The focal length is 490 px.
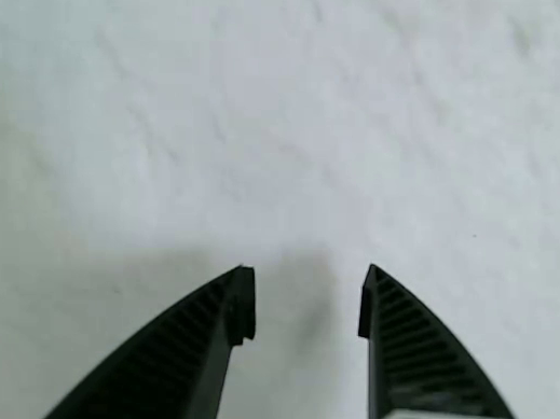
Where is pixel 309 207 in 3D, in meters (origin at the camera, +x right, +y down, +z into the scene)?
(0.009, -0.001, 0.145)

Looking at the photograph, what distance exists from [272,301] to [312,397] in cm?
2.9

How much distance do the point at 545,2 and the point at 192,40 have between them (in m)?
0.109

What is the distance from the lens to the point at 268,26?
0.153 metres

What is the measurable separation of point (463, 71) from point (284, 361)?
10.1cm

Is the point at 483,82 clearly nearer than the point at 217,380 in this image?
No

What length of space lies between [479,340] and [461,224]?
3.3 centimetres

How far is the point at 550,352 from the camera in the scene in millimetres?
137

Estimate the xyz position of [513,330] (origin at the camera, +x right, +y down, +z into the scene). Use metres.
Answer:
(0.066, 0.034, 0.138)

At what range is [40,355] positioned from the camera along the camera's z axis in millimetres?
143

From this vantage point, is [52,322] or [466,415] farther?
[52,322]

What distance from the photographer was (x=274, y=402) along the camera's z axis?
13.8 cm

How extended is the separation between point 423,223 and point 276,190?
4.4 cm

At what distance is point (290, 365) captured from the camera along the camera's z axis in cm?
13.9

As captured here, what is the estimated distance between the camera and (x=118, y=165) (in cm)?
14.9

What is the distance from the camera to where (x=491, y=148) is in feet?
0.476

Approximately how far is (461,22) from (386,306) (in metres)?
0.094

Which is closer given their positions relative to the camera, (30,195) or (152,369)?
(152,369)

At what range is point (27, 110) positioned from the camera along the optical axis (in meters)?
0.153

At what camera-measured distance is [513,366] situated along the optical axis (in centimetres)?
13.7

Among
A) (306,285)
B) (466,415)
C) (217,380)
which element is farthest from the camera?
(306,285)

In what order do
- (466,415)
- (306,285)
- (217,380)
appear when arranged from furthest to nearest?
(306,285)
(217,380)
(466,415)

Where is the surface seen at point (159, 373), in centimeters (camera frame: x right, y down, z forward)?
(-2.2, 3.0, 9.0)
